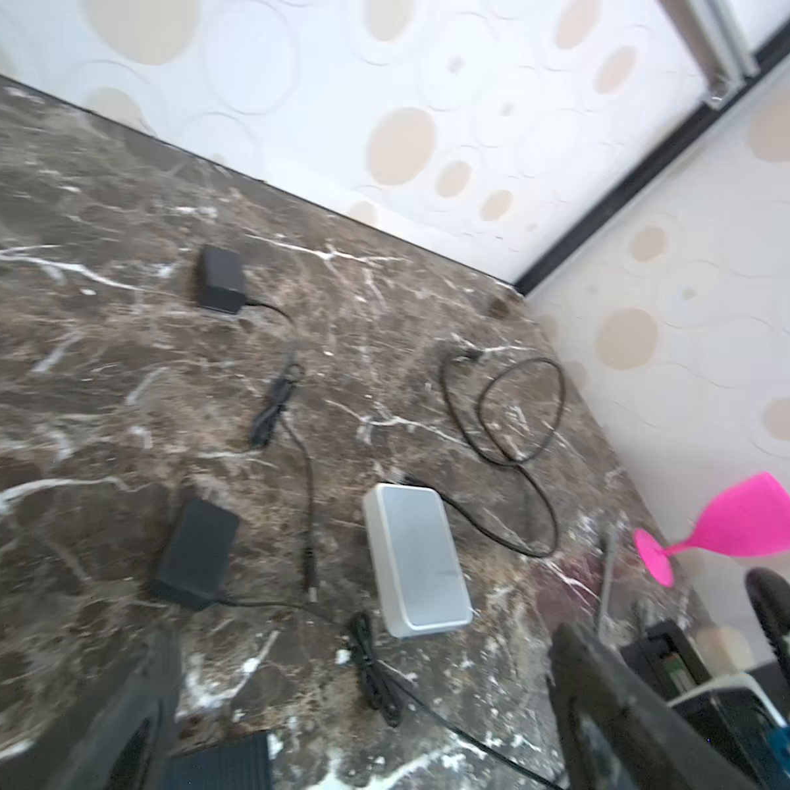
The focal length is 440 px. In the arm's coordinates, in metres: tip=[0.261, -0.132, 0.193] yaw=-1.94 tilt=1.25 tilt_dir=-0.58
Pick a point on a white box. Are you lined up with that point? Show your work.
White box: at (426, 604)
Spot straight below the gripper: (143, 743)
Error right in the image ≈ 0.166 m
Error up in the image ≈ 0.083 m
Image right, in the arm's axes = (cos(yaw), sin(yaw)) = (cos(-1.94), sin(-1.94)) = (-0.361, -0.933)
Image up, in the arm's axes = (-sin(yaw), cos(yaw)) = (0.933, -0.361)
Move = error right * image right + error up * image up = 0.166 * (-0.361, -0.933) + 0.083 * (0.933, -0.361) = (0.018, -0.185) m
Target = tip + move = (0.261, -0.132) + (0.018, -0.185) = (0.279, -0.317) m
Length of the move = sqrt(0.018^2 + (-0.185)^2) = 0.186 m
Lined up (within 0.02 m)? 0.186 >= 0.02, so no
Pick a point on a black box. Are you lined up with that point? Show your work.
Black box: at (189, 577)
Spot straight below the gripper: (143, 743)
Error right in the image ≈ -0.001 m
Error up in the image ≈ 0.068 m
Image right, in the arm's axes = (cos(yaw), sin(yaw)) = (cos(-1.94), sin(-1.94)) = (-0.361, -0.933)
Image up, in the arm's axes = (-sin(yaw), cos(yaw)) = (0.933, -0.361)
Move = error right * image right + error up * image up = -0.001 * (-0.361, -0.933) + 0.068 * (0.933, -0.361) = (0.064, -0.024) m
Target = tip + move = (0.261, -0.132) + (0.064, -0.024) = (0.325, -0.156) m
Length of the move = sqrt(0.064^2 + (-0.024)^2) = 0.068 m
Lined up (within 0.02 m)? 0.068 >= 0.02, so no
